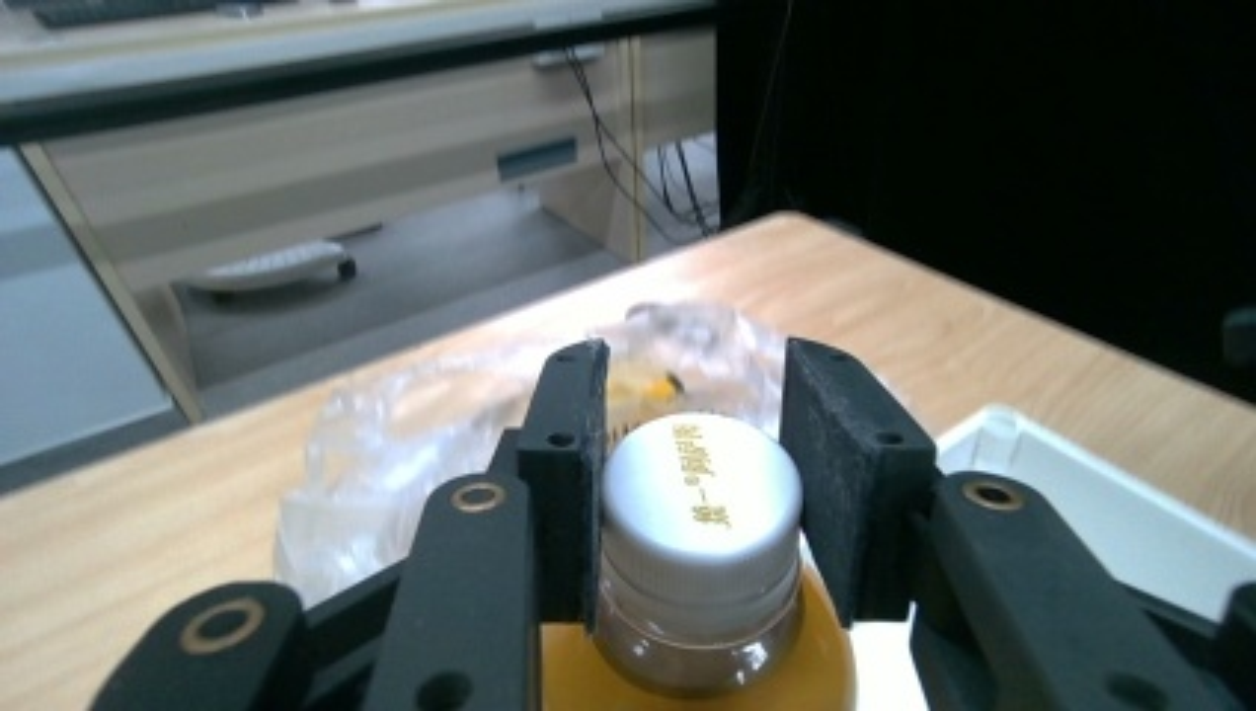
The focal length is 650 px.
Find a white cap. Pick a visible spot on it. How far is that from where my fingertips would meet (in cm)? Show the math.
Where the fingertips would meet: at (683, 398), depth ≈ 11.4 cm
White cap: at (700, 481), depth ≈ 8.8 cm
Ahead = object depth - fingertip depth = 8.8 - 11.4 = -2.6 cm
Right of the fingertips ≈ 0.0 cm
Down from the fingertips ≈ 1.0 cm
Distance = sqrt(ahead^2 + right^2 + down^2) = sqrt((-2.6)^2 + 0.0^2 + 1.0^2) = 2.8 cm
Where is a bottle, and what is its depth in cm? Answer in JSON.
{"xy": [721, 635], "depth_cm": 8.4}
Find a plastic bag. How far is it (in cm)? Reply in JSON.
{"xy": [413, 422], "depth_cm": 36.8}
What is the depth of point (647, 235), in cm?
184.7
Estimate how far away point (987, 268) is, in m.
1.363
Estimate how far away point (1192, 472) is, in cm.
38.7
